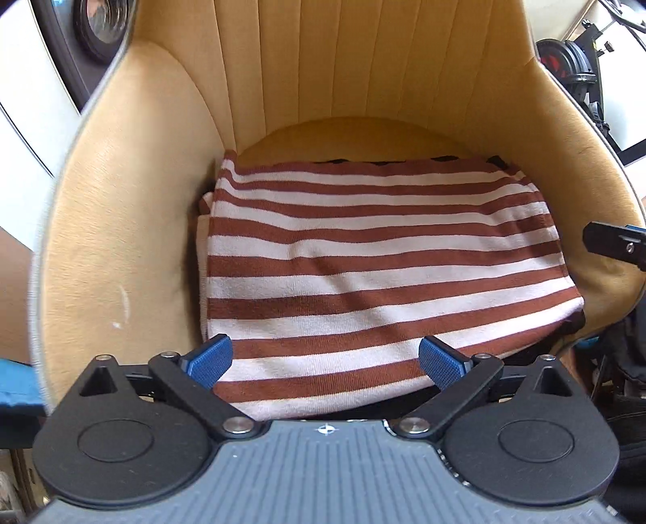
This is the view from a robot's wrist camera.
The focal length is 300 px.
### is pixel <340, 133> nearer to camera compared to pixel <399, 332>
no

### Compute the norm of the vector from the tan upholstered armchair at <122, 225> to pixel <176, 395>.
approximately 12.3 cm

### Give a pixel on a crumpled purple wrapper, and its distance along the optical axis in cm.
crumpled purple wrapper not found

